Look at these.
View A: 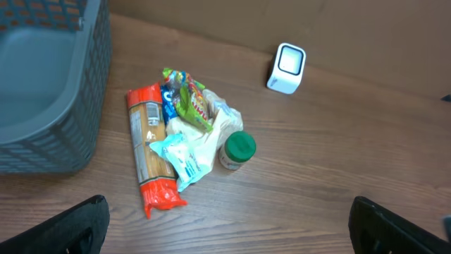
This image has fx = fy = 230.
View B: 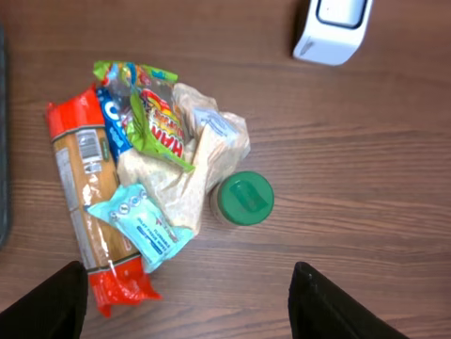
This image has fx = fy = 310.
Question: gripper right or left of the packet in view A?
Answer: right

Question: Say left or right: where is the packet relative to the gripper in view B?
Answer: left

